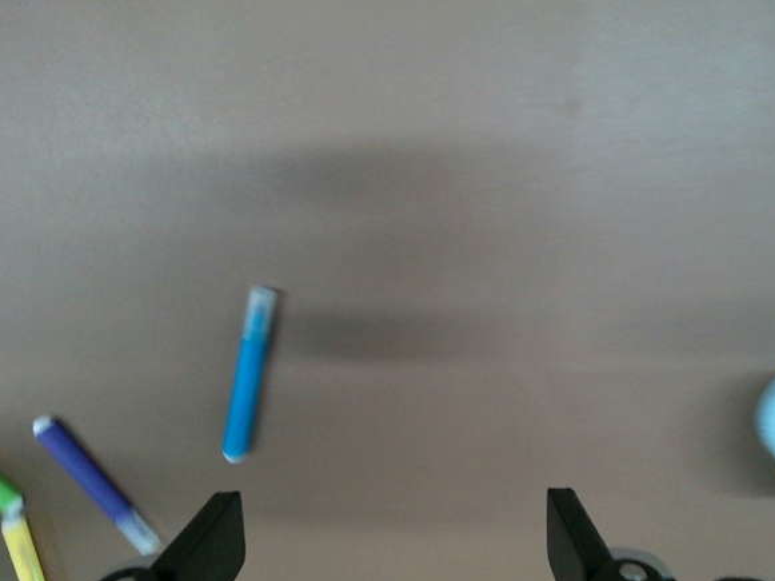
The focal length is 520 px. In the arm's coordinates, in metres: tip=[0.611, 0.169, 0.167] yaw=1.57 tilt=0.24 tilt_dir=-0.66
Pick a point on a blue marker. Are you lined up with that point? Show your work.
Blue marker: at (262, 298)
Spot straight below the gripper: (450, 322)
Gap right in the image ≈ -0.123 m
Gap up in the image ≈ 0.013 m
Image right, in the arm's axes = (cos(yaw), sin(yaw)) = (cos(1.57), sin(1.57)) = (0.001, 1.000)
Image up, in the arm's axes = (-sin(yaw), cos(yaw)) = (-1.000, 0.001)
Move = gap right * image right + gap up * image up = -0.123 * (0.001, 1.000) + 0.013 * (-1.000, 0.001) = (-0.013, -0.123) m
Goal = tip + move = (0.611, 0.169) + (-0.013, -0.123) = (0.598, 0.046) m
Length of the move = sqrt((-0.013)^2 + (-0.123)^2) = 0.124 m
Lined up (within 0.02 m)? 0.124 >= 0.02, so no
